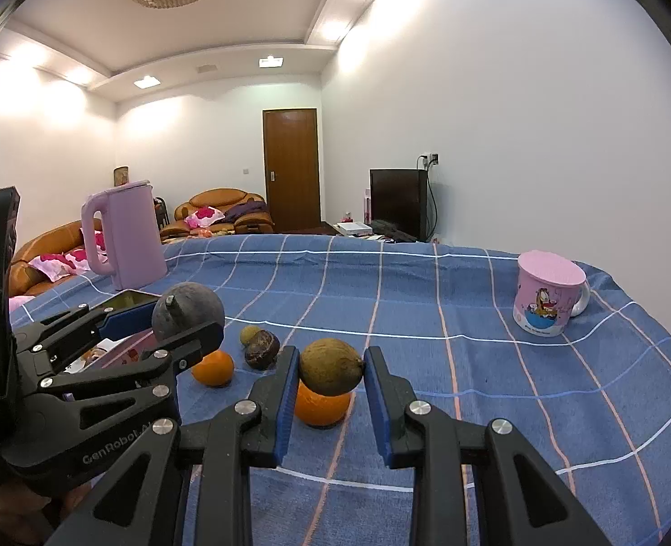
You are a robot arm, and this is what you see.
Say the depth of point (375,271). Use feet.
1.4
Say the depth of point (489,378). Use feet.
0.7
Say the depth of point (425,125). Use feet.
5.1
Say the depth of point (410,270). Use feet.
1.4
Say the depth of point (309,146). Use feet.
13.6
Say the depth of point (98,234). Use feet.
7.3
